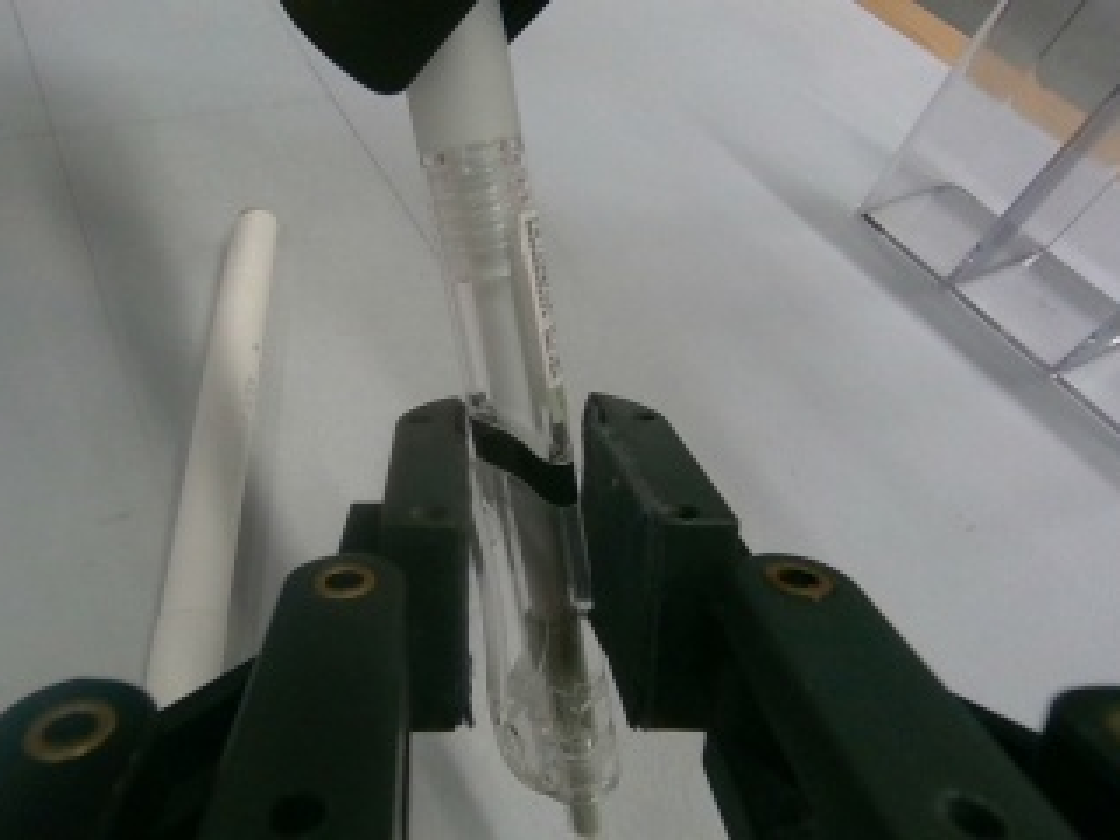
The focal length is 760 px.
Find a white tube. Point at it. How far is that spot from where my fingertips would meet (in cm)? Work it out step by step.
Where the fingertips would meet: pixel (517, 463), depth ≈ 11.2 cm
White tube: pixel (187, 656), depth ≈ 13.0 cm
Forward = object depth − fingertip depth = 13.0 − 11.2 = 1.8 cm
Right of the fingertips ≈ -5.5 cm
Down from the fingertips ≈ 3.4 cm
Straight-line distance = √(forward² + right² + down²) = √(1.8² + (-5.5)² + 3.4²) = 6.7 cm
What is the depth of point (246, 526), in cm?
16.5
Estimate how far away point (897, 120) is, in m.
0.322
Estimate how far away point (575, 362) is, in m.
0.210
